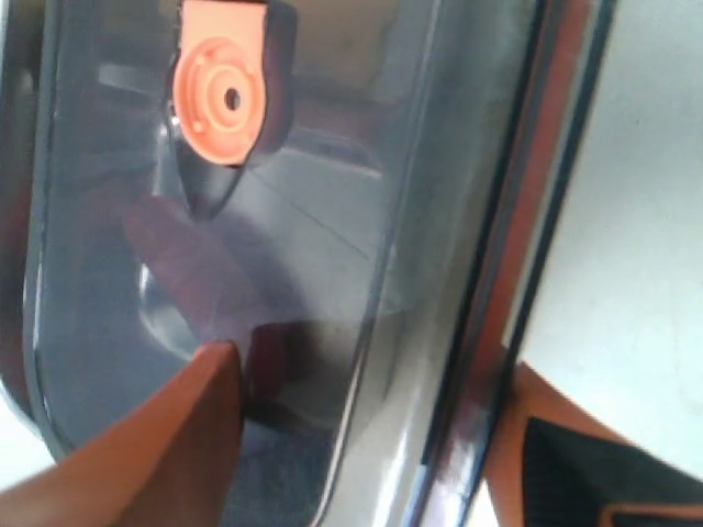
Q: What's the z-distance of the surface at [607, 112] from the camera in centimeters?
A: I'd say 16.2 cm.
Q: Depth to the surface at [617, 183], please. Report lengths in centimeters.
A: 16.2 cm, roughly.
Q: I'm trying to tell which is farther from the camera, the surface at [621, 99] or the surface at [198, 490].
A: Farther: the surface at [621, 99]
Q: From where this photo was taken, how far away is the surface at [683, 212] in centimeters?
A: Depth: 15.5 cm.
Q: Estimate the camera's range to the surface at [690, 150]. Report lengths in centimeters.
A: Around 15.3 cm.
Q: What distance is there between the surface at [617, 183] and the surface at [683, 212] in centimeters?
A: ~1.9 cm
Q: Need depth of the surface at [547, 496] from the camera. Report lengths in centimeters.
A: Somewhere near 7.8 cm.
